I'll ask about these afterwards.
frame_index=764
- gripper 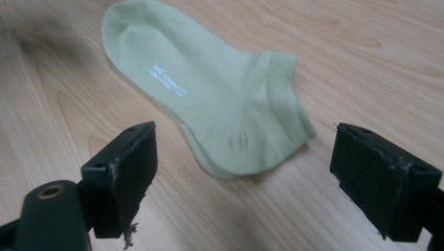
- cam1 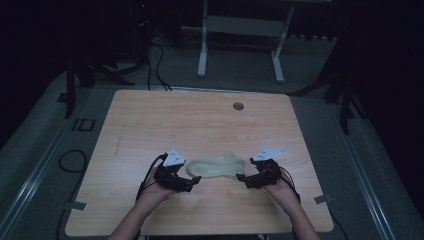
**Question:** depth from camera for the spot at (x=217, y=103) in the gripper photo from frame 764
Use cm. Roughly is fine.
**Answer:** 16 centimetres

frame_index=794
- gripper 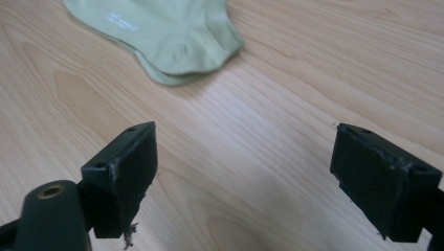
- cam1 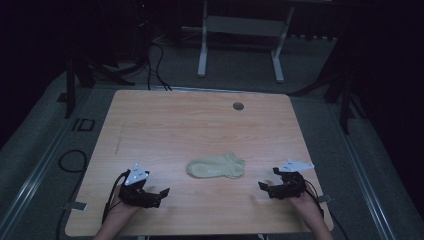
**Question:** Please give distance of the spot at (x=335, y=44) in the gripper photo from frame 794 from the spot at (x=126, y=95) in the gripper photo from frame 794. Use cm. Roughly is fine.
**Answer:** 17 centimetres

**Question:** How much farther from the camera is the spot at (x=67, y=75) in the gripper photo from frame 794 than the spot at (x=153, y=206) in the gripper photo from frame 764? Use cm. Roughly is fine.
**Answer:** 5 centimetres

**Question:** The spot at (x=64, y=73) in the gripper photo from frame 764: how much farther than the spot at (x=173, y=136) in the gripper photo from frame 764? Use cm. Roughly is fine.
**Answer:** 4 centimetres

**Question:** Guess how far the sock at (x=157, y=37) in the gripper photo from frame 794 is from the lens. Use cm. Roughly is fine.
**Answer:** 19 centimetres

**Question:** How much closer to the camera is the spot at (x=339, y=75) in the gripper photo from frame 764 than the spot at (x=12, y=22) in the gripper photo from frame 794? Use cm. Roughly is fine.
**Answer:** 5 centimetres

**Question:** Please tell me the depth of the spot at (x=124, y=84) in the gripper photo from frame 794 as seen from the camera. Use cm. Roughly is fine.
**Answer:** 18 centimetres

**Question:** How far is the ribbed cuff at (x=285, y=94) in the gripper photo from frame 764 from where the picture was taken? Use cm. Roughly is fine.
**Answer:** 15 centimetres

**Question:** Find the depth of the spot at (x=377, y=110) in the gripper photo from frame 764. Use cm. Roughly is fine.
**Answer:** 16 centimetres

